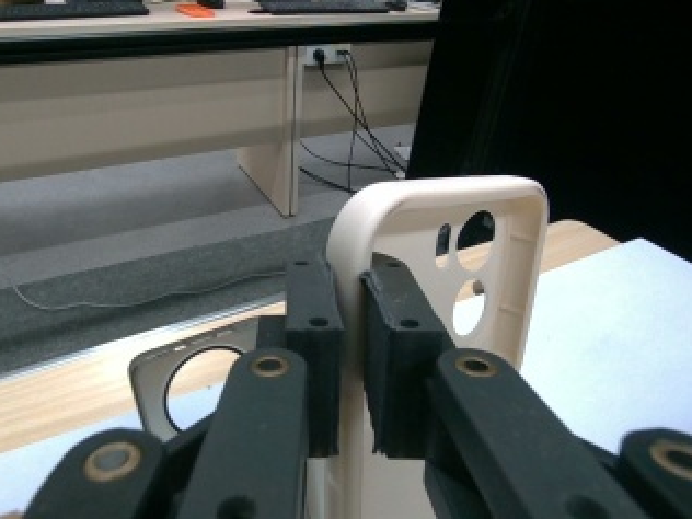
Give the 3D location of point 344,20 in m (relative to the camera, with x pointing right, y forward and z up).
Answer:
(-0.004, 1.199, 0.605)

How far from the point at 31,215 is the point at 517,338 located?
6.829 feet

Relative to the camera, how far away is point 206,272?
1.590 meters

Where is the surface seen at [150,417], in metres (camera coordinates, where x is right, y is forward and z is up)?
(-0.096, 0.225, -0.078)

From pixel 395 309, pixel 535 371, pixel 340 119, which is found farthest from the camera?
pixel 340 119

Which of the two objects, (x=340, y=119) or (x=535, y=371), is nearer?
(x=535, y=371)

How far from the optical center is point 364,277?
98 mm

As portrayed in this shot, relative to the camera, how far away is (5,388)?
39.3 cm

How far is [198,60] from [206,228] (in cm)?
63.6

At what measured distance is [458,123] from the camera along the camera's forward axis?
60.54 inches

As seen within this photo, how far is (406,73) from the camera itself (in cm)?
179.4

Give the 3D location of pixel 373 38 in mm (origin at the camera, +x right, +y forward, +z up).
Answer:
(66, 1190, 553)

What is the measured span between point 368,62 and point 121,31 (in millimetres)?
967

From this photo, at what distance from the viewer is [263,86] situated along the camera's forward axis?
61.83 inches

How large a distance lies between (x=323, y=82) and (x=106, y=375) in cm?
143.4

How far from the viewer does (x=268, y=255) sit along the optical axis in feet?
5.580

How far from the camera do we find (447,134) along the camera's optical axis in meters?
1.567

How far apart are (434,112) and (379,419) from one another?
1541mm

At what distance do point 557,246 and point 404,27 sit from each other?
82.3 cm

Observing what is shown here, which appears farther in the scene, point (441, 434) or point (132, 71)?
point (132, 71)

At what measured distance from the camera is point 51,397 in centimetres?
39.1

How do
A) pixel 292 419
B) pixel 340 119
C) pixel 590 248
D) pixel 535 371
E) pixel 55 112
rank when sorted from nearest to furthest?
pixel 292 419, pixel 535 371, pixel 590 248, pixel 55 112, pixel 340 119

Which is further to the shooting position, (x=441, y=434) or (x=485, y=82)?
(x=485, y=82)
